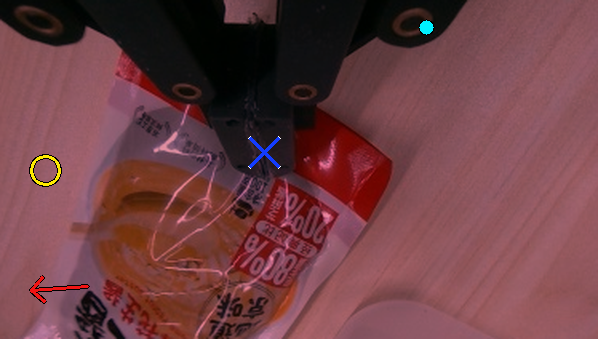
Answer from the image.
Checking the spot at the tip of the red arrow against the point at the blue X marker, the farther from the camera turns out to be the spot at the tip of the red arrow.
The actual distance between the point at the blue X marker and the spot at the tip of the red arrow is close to 13 centimeters.
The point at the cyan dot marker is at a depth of 6 centimeters.
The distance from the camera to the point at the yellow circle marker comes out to 13 centimeters.
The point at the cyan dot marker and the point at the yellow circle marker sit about 14 centimeters from each other.
